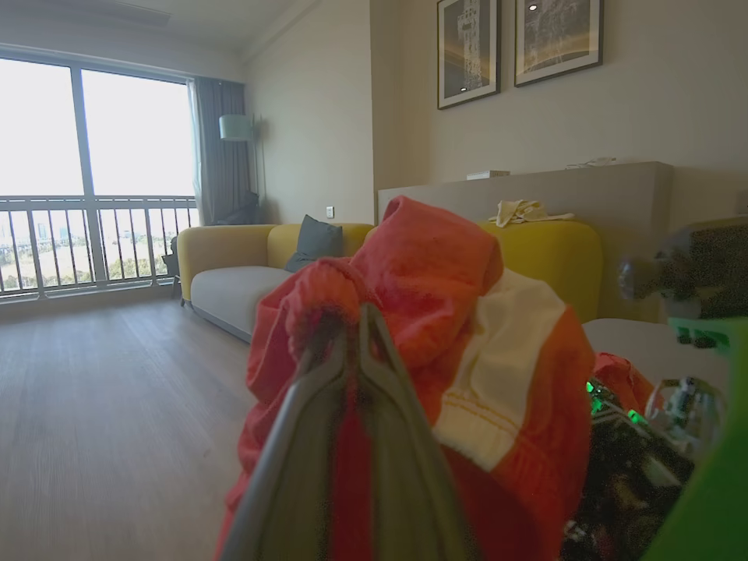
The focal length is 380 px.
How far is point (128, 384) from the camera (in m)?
1.608
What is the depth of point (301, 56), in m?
2.703
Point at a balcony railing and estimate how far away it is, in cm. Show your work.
Position in the image: (26, 244)
Edge pixels: (64, 196), (65, 290)
Size in pixels = √((65 - 64)² + (290 - 196)²) = 94 px
Physical size ≈ 70.2 cm
Depth = focal length × physical size / size in pixels = 380 × 70.2 / 94 = 283.8 cm
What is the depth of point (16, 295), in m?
2.655
